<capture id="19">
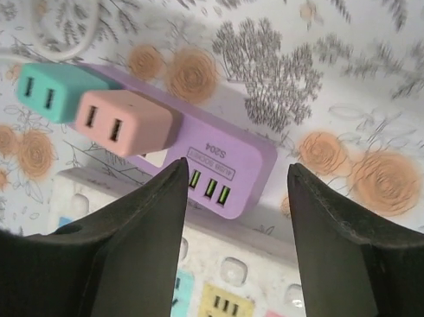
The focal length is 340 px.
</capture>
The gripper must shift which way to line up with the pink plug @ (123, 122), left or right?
left
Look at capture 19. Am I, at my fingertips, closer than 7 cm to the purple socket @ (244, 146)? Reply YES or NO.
YES
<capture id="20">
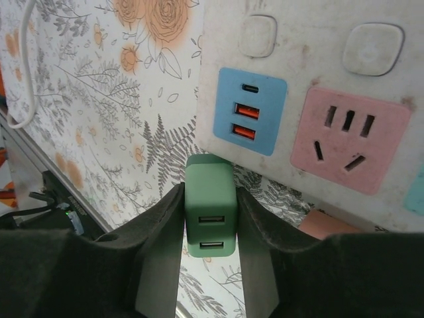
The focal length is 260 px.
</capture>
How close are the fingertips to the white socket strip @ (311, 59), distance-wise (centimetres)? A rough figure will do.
roughly 9 cm
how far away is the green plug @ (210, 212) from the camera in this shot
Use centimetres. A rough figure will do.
roughly 13 cm
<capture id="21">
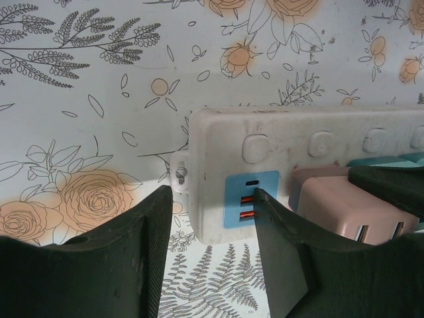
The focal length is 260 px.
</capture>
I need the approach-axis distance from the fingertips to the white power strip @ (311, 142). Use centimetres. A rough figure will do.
roughly 2 cm
